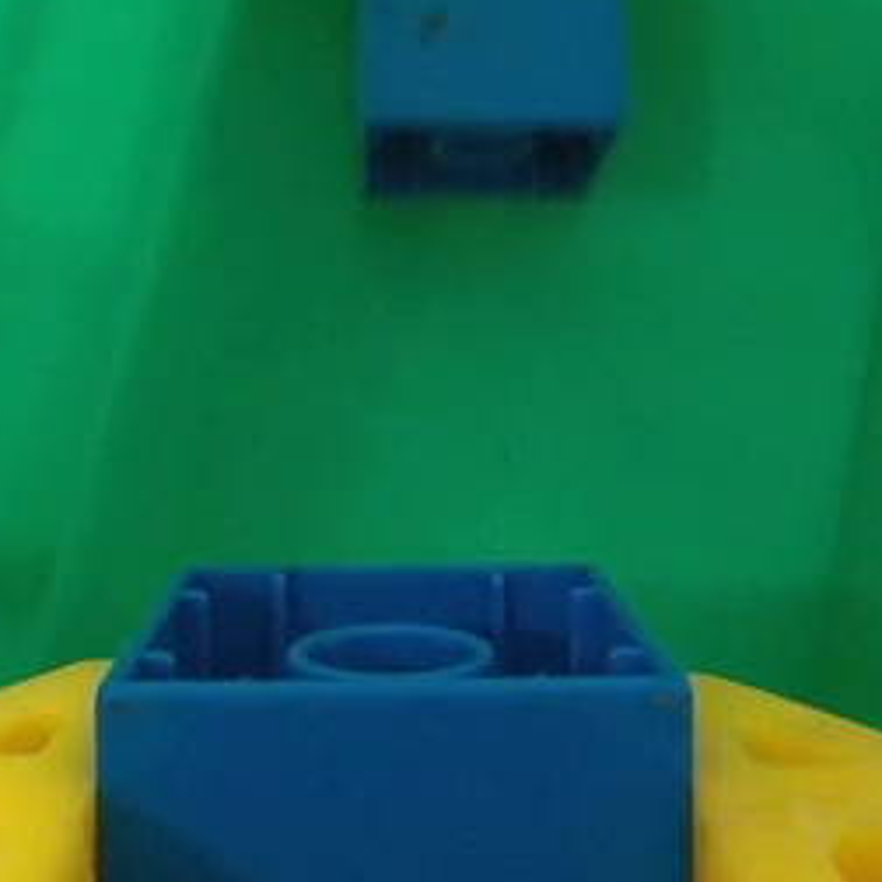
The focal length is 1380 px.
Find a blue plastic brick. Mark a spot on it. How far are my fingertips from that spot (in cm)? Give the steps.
Where the fingertips would meet: at (401, 743), depth ≈ 9.5 cm
Blue plastic brick: at (397, 792), depth ≈ 7.2 cm
Forward = object depth - fingertip depth = 7.2 - 9.5 = -2.3 cm
Right of the fingertips ≈ 0.0 cm
Down from the fingertips ≈ -0.5 cm
Total distance = √(forward² + right² + down²) = √((-2.3)² + 0.0² + (-0.5)²) = 2.4 cm
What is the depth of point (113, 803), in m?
0.072
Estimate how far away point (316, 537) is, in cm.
18.1
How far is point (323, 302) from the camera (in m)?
0.187
